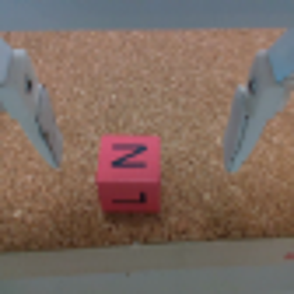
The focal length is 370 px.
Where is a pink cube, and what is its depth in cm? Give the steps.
Position in the image: (127, 176)
Endpoints: (127, 138), (127, 211)
Size in pixels = 211 - 138 = 73 px
True size ≈ 4.2 cm
Distance = focal length × true size / size in pixels = 370 × 4.2 / 73 = 21.3 cm
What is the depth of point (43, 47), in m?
0.32
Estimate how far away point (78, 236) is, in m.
0.21
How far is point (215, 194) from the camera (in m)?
0.23
